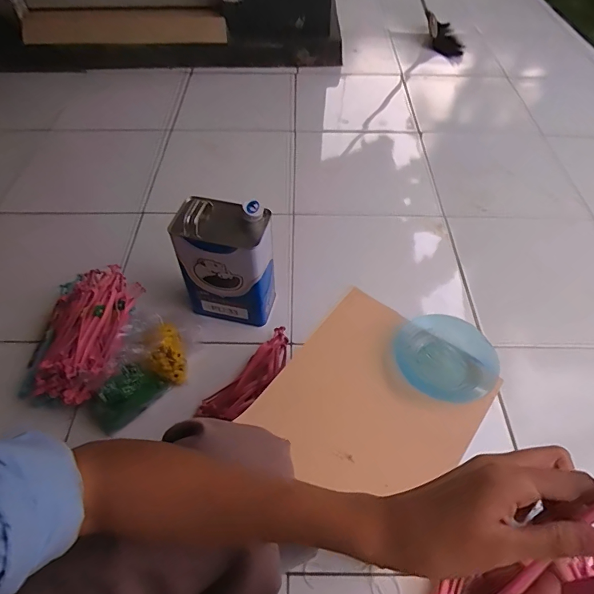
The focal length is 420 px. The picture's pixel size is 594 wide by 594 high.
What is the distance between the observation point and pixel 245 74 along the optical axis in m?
1.438

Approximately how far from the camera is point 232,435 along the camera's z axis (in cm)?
36.3

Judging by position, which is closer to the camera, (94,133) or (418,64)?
(94,133)

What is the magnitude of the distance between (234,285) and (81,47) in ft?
3.620

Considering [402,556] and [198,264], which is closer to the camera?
[402,556]

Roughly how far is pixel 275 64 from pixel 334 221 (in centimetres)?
80.2

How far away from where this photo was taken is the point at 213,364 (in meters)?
0.847

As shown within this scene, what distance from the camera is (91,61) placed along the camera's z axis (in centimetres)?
138.2

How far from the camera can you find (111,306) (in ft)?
2.476

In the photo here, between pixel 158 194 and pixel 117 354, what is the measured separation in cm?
58.0

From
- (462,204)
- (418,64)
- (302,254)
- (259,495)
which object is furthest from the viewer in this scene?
(418,64)

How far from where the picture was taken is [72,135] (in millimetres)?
1265

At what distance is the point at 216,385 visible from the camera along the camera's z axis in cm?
84.8

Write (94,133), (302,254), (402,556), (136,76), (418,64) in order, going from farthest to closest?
1. (418,64)
2. (136,76)
3. (94,133)
4. (302,254)
5. (402,556)

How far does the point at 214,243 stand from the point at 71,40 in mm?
1113

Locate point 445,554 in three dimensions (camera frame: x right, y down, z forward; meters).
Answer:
(0.078, 0.136, 0.222)

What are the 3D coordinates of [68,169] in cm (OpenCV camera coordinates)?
(-77.1, -43.0, 142.3)

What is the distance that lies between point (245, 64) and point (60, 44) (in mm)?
579

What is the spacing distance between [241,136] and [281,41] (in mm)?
409

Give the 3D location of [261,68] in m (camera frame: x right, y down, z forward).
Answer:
(-0.123, -0.796, 1.473)

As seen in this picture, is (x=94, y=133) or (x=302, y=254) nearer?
(x=302, y=254)

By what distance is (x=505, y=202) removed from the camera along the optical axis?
111.3 cm

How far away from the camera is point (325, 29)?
1494 millimetres
